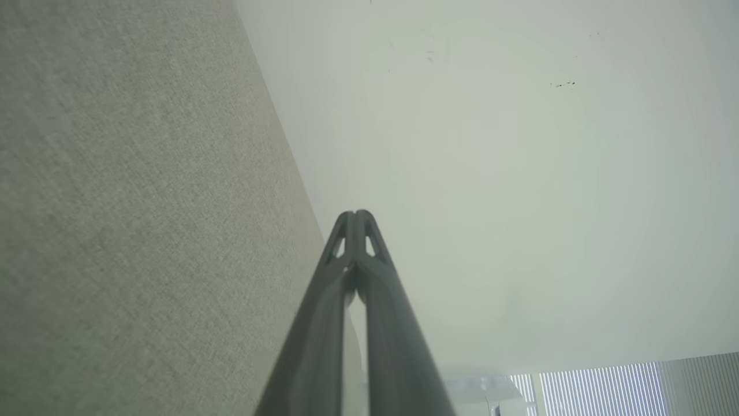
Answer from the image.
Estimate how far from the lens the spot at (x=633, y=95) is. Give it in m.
0.53 meters

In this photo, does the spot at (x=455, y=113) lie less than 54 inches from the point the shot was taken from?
yes

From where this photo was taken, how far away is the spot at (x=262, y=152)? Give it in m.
0.30 meters

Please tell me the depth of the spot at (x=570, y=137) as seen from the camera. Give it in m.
0.58 meters

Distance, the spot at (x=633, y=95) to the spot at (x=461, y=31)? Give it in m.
0.36 meters

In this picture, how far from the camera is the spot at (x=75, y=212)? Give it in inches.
5 inches

